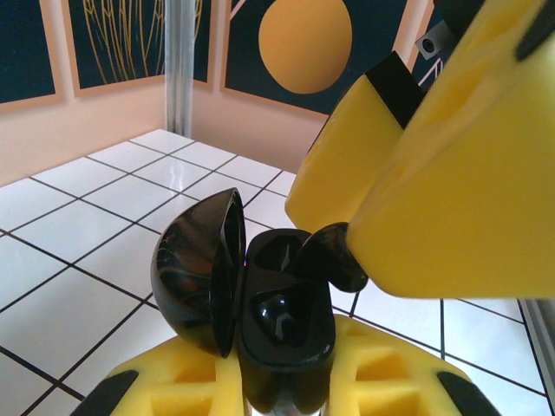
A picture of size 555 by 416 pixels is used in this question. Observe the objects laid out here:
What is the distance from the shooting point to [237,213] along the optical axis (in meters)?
0.09

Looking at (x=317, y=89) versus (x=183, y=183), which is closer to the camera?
(x=183, y=183)

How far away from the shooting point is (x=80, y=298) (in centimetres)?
34.2

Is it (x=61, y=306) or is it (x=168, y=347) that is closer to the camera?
(x=168, y=347)

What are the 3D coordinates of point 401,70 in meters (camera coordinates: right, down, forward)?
(0.048, -0.053, 0.130)

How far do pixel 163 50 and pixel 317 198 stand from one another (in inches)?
26.90

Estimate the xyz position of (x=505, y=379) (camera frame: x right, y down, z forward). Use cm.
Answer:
(23.3, 17.2, 34.5)

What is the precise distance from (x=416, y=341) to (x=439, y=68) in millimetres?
438

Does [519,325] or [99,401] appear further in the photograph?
[519,325]

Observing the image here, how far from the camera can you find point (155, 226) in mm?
459

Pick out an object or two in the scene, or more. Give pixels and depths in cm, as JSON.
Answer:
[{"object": "black case", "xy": [277, 320], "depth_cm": 7.3}]

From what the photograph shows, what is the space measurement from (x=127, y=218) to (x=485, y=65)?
1.566 feet

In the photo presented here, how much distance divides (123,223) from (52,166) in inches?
7.69

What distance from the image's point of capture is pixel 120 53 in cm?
59.0

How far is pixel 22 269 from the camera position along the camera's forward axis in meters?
0.36

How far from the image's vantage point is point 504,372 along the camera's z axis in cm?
35.0

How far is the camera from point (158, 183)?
554 mm

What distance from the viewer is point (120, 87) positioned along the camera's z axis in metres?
0.61
